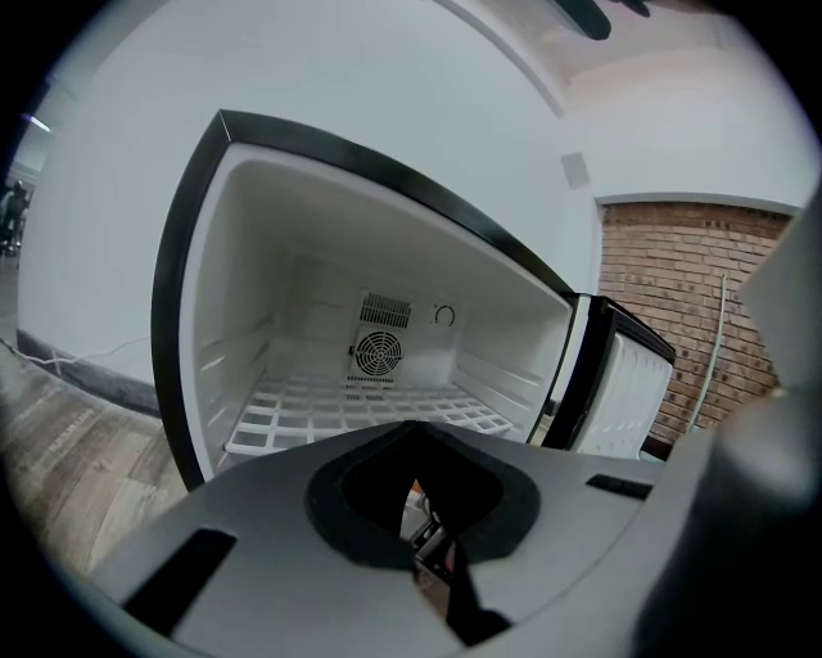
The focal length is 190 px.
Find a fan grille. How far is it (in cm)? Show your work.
Pixel: (379, 354)
Opposite edges: (358, 366), (398, 340)
Apparent size = sqrt((398 - 358)^2 + (366 - 340)^2) = 48 px
Actual size: about 8.3 cm
Depth = focal length * actual size / apparent size = 190 * 8.3 / 48 = 32.9 cm
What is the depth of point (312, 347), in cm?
28.5
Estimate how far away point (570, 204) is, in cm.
84.4
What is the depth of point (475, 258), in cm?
16.0
